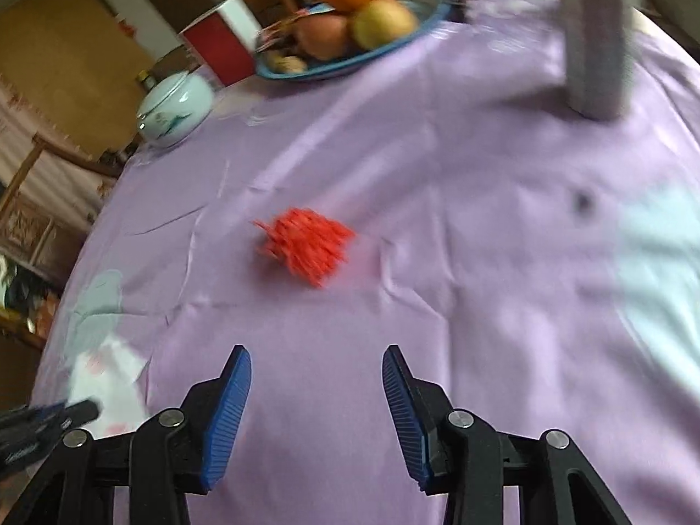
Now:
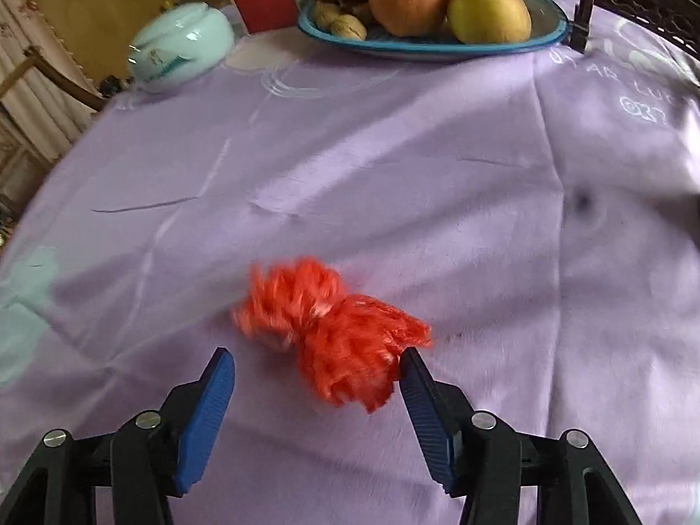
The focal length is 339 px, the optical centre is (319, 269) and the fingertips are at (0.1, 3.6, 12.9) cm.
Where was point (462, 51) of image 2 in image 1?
[369, 56]
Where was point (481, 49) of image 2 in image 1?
[381, 50]
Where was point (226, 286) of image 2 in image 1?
[245, 236]
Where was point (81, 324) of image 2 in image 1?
[148, 299]
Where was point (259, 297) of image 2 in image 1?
[267, 235]
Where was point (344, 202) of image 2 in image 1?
[306, 171]
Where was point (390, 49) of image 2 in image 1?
[321, 72]
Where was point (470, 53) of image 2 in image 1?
[374, 56]
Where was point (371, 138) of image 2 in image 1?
[314, 132]
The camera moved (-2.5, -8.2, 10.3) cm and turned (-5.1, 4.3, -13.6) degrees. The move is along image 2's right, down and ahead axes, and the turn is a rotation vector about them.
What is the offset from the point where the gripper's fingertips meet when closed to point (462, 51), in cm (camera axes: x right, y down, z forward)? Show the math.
In image 1: (369, 56)
Lens distortion: too large to triangulate
Estimated depth ≈ 21.2 cm
Right of the camera ≈ 11.5 cm
Down from the camera ≈ -17.5 cm
Offset = (right, down, depth) - fingertips = (11.5, -17.5, 21.2) - (0.1, 3.6, 12.9) = (11.4, -21.1, 8.3) cm
Between the fingers? no
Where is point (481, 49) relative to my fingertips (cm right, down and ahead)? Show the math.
In image 1: (381, 50)
Lens distortion: too large to triangulate
Estimated depth ≈ 20.7 cm
Right of the camera ≈ 13.0 cm
Down from the camera ≈ -17.8 cm
Offset = (right, down, depth) - fingertips = (13.0, -17.8, 20.7) - (0.1, 3.6, 12.9) = (12.9, -21.4, 7.8) cm
Between the fingers? no
